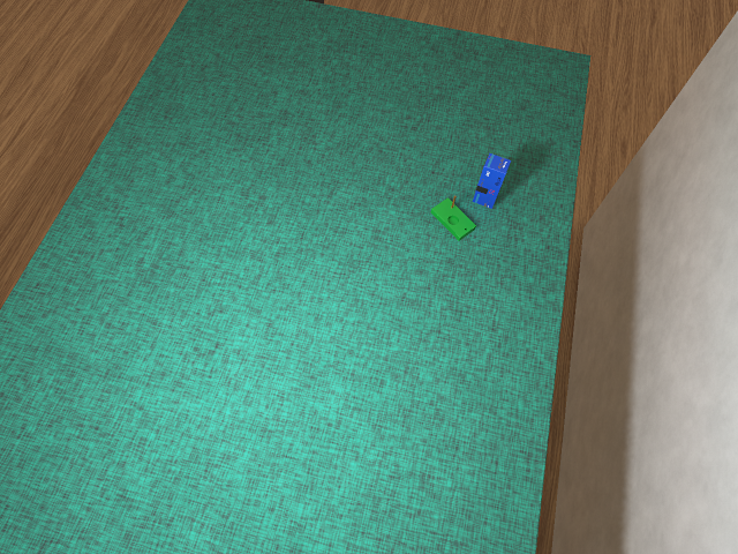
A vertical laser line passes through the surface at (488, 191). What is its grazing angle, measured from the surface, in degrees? 0
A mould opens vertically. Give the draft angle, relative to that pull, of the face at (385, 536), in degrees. 90
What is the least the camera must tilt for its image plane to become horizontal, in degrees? 26
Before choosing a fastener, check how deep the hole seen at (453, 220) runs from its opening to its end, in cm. 1
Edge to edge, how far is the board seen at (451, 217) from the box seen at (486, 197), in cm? 4
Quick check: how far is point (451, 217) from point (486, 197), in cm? 8
